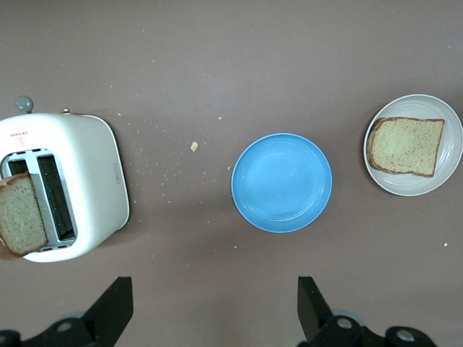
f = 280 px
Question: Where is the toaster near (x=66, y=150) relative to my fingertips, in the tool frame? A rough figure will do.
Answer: left: 23 centimeters, then up: 8 centimeters, then forward: 24 centimeters

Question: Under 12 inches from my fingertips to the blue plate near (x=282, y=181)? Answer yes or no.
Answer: no

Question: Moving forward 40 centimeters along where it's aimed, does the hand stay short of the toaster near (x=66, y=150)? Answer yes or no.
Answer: no

